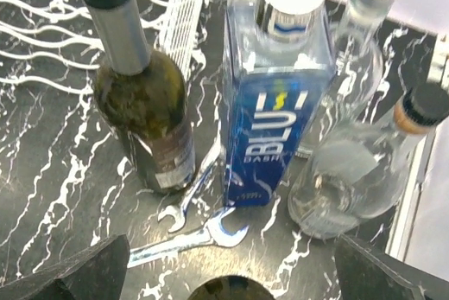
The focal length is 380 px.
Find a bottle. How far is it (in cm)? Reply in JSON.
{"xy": [140, 81], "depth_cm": 26.8}
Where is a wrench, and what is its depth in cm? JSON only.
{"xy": [211, 234], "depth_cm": 44.8}
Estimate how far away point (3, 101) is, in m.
0.488
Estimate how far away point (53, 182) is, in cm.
46.1
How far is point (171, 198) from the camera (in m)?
0.465
